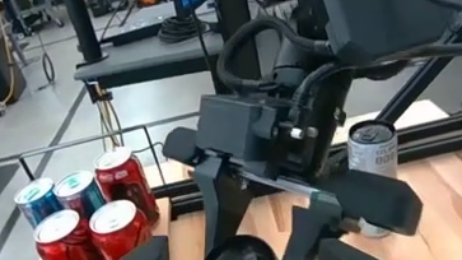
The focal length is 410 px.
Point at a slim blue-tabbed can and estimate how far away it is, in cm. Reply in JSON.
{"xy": [35, 199], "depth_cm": 51.6}
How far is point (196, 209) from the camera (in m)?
0.706
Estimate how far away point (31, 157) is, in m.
3.060
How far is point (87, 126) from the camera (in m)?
3.300
